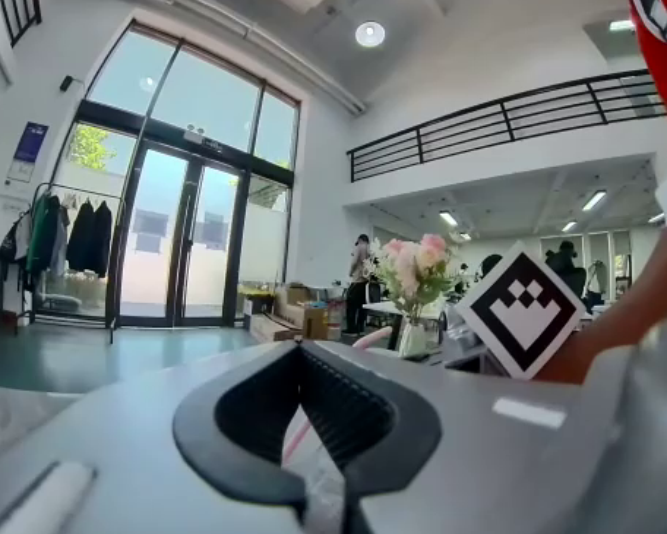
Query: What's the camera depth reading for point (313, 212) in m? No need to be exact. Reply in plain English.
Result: From where the picture was taken, point (313, 212) is about 3.9 metres away.
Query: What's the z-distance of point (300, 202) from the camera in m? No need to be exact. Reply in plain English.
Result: The distance between the lens and point (300, 202) is 3.6 metres.
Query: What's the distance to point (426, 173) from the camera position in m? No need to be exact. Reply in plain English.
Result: Along the camera's viewing axis, point (426, 173) is 3.4 metres out.
